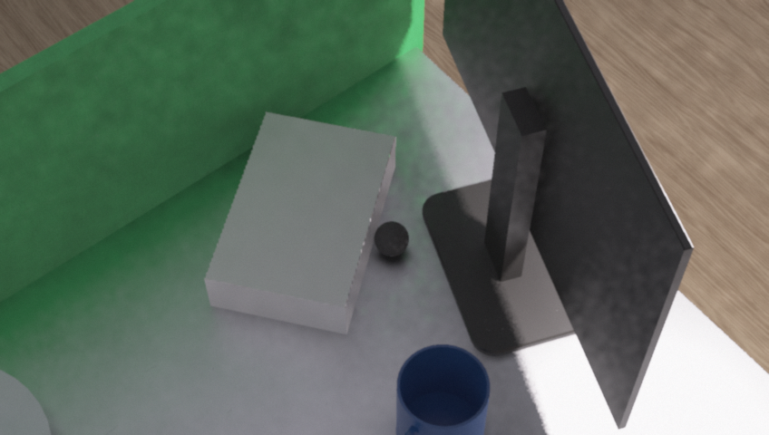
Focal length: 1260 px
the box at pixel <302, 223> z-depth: 1.40 m
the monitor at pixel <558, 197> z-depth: 1.21 m
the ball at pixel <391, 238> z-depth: 1.41 m
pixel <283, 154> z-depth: 1.45 m
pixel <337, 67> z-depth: 1.53 m
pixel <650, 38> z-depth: 2.48 m
